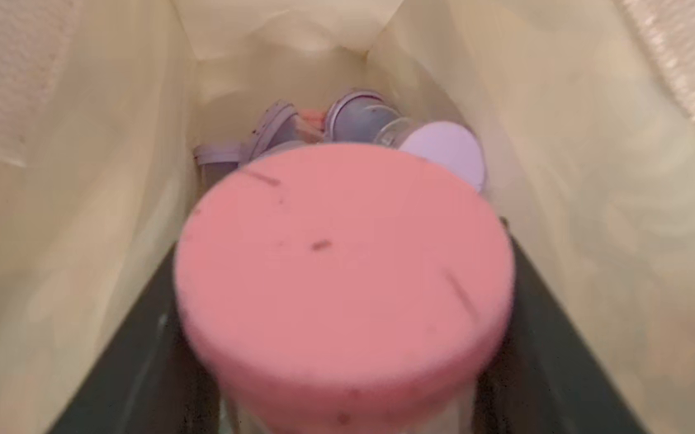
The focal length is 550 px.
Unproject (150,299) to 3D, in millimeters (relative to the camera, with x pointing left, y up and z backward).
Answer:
(28, -10, -78)

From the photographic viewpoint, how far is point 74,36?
4.74 inches

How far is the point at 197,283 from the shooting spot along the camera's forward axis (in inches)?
3.07

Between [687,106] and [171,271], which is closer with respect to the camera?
[171,271]

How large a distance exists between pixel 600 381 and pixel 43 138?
11.5 centimetres

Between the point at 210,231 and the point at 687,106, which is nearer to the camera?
the point at 210,231

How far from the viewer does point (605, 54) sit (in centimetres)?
14.6

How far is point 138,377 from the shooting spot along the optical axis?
0.225ft

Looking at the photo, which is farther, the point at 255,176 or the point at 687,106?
the point at 687,106

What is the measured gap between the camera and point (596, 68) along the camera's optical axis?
150 millimetres

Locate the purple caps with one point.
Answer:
[360, 119]

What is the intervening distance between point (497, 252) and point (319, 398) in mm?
31

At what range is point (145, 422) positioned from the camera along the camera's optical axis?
6.6 cm

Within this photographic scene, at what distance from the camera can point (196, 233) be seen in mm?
82

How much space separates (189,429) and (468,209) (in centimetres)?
4.9

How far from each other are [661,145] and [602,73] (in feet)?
0.07

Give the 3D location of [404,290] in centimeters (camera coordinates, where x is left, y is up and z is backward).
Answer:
(-0.7, -0.9, -7.9)

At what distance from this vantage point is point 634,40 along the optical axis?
0.453 ft
